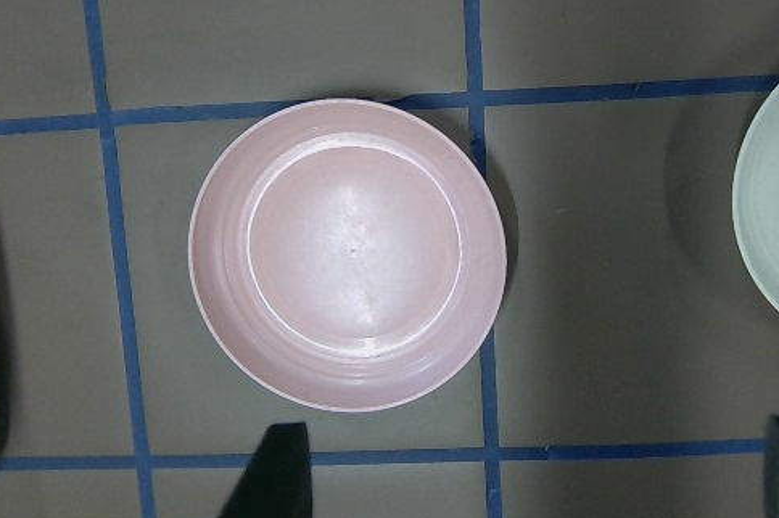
<question>How far in the gripper's pointing direction does the pink plate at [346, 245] lie beyond the fingertips?</question>
<answer>0.330 meters</answer>
<question>In this wrist-cam shot, is the pink plate on the left or the right side of the fingers?</question>
<answer>left</answer>
